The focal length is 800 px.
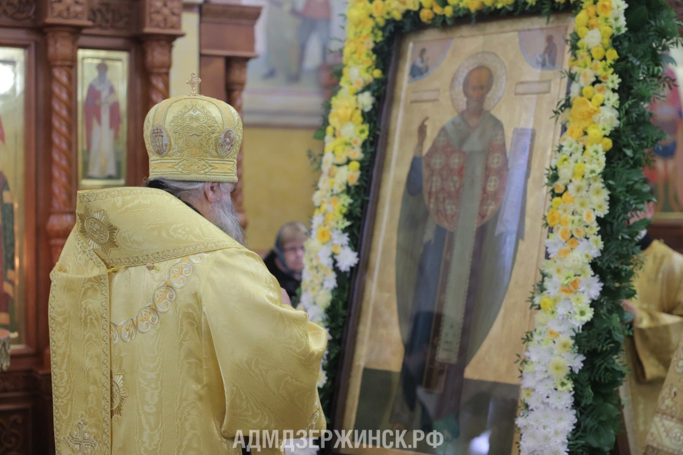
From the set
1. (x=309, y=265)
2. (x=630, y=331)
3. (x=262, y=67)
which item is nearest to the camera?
(x=630, y=331)

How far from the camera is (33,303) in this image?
435cm

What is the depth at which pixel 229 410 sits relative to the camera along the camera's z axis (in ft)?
7.28

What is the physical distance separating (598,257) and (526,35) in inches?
38.6

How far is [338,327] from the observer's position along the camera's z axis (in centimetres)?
368

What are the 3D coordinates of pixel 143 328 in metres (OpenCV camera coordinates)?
(-0.57, 0.29, 2.32)

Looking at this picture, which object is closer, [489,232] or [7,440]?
[489,232]

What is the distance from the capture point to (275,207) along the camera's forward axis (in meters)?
9.96

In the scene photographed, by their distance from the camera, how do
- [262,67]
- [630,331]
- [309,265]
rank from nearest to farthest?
[630,331] < [309,265] < [262,67]

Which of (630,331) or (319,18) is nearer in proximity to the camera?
(630,331)

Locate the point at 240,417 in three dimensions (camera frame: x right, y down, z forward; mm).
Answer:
(-280, 526, 2222)

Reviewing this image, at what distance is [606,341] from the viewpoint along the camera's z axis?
119 inches

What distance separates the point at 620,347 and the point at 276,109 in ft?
24.6

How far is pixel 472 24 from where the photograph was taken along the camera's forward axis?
347 cm

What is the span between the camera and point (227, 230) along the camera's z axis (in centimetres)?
246

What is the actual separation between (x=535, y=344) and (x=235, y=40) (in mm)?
2938

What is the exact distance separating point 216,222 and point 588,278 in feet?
4.74

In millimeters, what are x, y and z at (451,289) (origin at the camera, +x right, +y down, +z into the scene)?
(469, 265, 3425)

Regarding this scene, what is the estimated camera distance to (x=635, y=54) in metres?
3.01

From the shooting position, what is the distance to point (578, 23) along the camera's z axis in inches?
121

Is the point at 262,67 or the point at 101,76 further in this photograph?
the point at 262,67

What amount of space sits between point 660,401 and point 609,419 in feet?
2.99

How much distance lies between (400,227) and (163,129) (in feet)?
4.76
